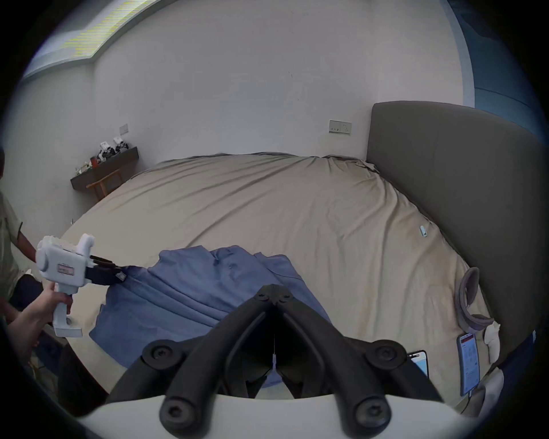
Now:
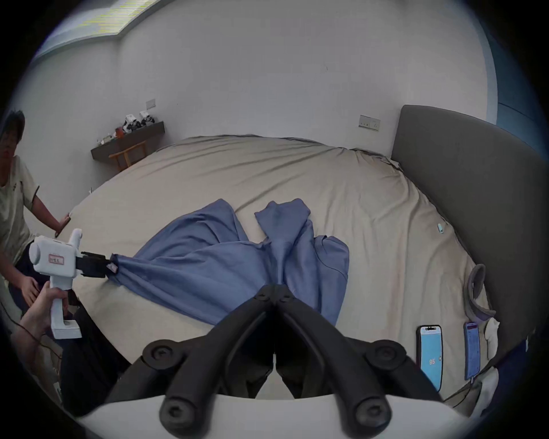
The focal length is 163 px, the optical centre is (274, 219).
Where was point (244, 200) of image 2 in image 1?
[203, 230]
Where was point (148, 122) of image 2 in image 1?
[122, 148]
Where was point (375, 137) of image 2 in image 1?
[347, 141]
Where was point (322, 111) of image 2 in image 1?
[290, 121]
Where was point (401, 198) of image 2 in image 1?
[376, 204]
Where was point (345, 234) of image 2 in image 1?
[308, 257]
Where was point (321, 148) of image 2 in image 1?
[292, 159]
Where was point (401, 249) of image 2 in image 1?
[375, 267]
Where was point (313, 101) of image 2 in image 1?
[280, 113]
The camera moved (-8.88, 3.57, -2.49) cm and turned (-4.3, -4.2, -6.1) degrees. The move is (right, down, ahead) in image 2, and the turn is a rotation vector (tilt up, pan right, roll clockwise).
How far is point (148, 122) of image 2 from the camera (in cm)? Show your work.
In image 1: (122, 148)
Lens distortion: too large to triangulate
Depth by eye ≈ 121.3 cm
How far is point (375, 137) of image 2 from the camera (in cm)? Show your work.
In image 1: (347, 141)
Lens distortion: too large to triangulate
Depth by eye ≈ 105.3 cm
